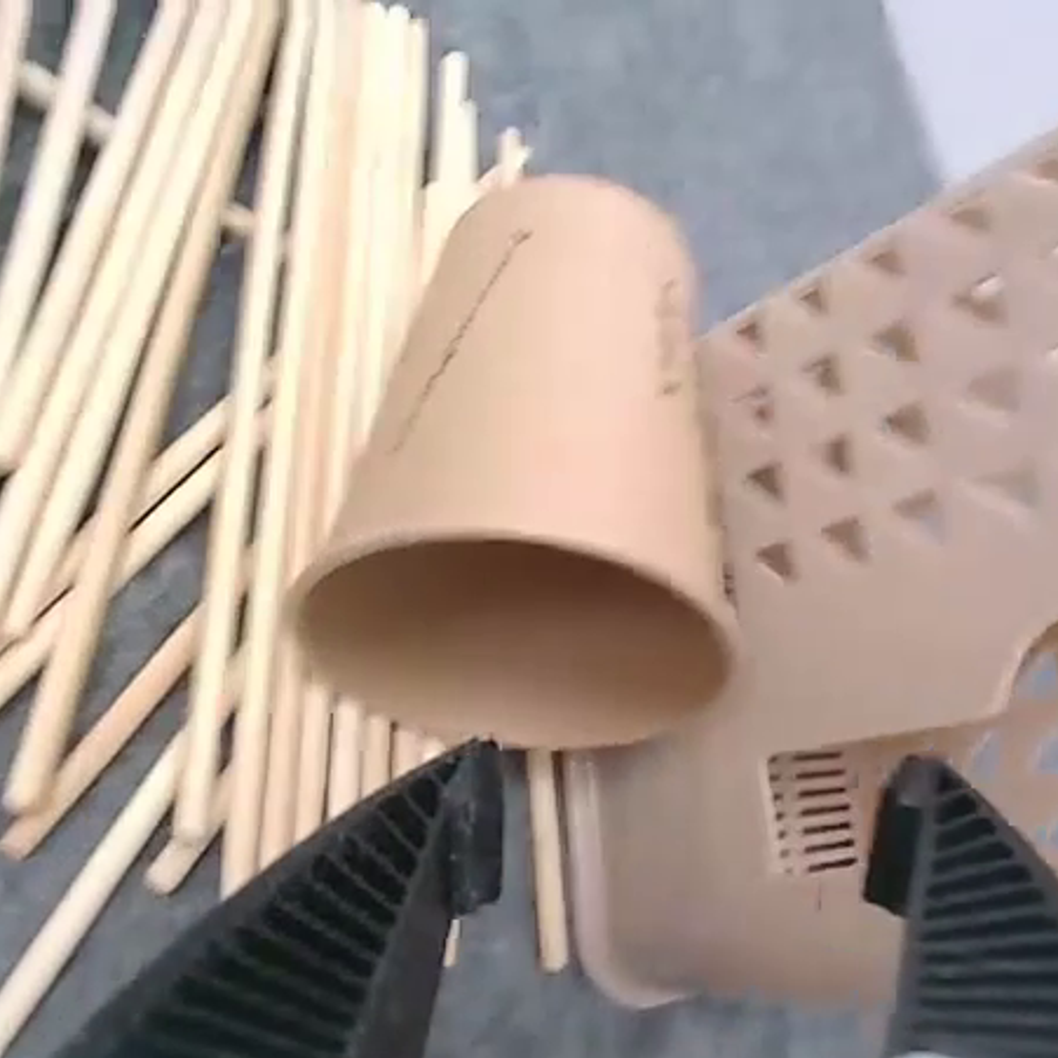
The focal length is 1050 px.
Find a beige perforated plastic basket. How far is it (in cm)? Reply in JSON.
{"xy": [1026, 517], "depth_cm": 16.1}
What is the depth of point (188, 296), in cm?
19.3
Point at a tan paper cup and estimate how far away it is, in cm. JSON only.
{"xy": [526, 468], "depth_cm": 15.1}
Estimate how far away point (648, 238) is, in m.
0.196
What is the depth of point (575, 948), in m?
0.230
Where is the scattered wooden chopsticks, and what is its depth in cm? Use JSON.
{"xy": [158, 423], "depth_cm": 18.7}
